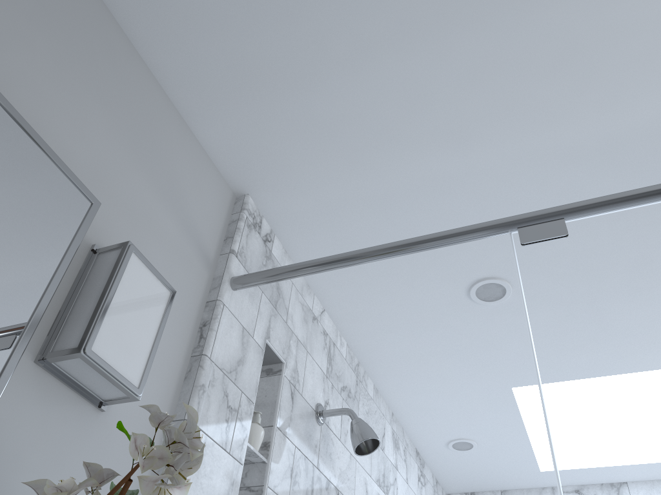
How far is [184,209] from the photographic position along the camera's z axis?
1.45 meters

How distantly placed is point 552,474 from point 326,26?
5342 millimetres

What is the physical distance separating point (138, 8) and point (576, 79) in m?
1.04

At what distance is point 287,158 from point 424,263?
440 cm

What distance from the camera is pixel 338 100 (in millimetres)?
1456

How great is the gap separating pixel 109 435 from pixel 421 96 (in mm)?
1034

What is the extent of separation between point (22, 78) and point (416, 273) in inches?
199

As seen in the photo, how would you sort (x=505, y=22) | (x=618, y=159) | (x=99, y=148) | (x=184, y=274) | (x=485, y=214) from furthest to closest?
(x=485, y=214) > (x=618, y=159) > (x=184, y=274) > (x=505, y=22) > (x=99, y=148)

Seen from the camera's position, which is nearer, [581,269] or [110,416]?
[110,416]

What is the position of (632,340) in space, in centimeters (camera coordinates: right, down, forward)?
(263, 81, 497)

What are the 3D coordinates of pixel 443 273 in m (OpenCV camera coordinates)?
(1.14, 0.26, 5.76)

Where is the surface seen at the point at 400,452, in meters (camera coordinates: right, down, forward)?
(0.68, 2.00, 5.58)

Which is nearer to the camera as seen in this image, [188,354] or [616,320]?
[188,354]

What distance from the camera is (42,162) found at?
1.01m

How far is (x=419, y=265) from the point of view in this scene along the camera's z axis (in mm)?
5864

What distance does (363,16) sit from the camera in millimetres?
1292

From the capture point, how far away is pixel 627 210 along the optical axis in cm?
512

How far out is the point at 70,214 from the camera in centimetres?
104

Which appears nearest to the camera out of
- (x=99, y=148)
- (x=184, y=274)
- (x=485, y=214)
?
(x=99, y=148)

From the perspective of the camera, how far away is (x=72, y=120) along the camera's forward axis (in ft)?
3.74

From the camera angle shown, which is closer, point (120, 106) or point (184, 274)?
point (120, 106)

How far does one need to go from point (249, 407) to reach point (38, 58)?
441cm

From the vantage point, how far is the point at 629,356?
4987mm
